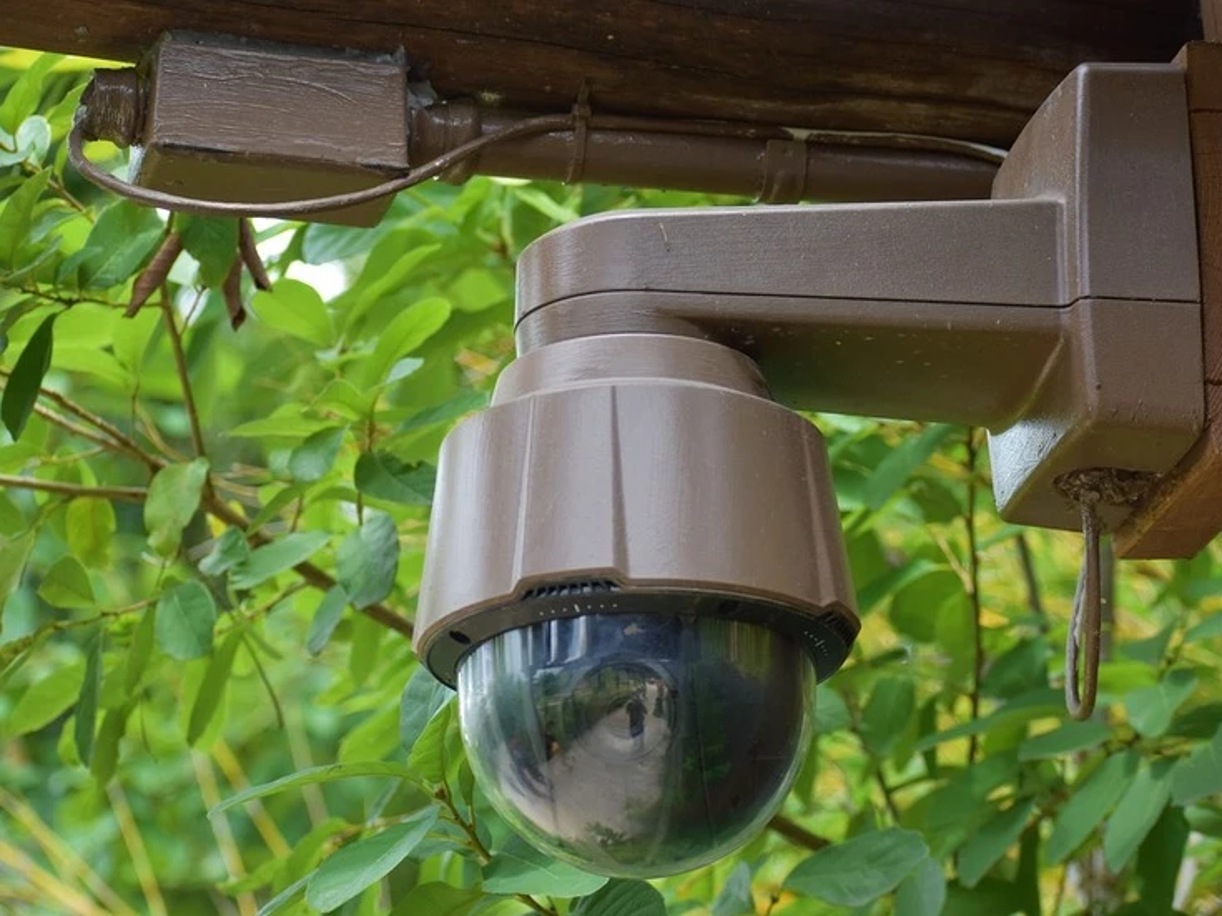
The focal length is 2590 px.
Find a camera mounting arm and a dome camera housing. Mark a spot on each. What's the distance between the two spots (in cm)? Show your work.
Camera mounting arm: pixel (945, 295), depth ≈ 118.0 cm
Dome camera housing: pixel (632, 599), depth ≈ 107.5 cm
Difference across the image ≈ 19.3 cm
Depth difference = 118.0 − 107.5 = 10.5 cm
Distance = √(difference across the image² + depth difference²) = √(19.3² + 10.5²) = 22.0 cm
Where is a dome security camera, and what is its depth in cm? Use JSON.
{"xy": [722, 492], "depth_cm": 108.9}
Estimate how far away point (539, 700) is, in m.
1.082
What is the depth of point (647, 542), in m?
1.069
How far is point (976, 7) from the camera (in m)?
1.331
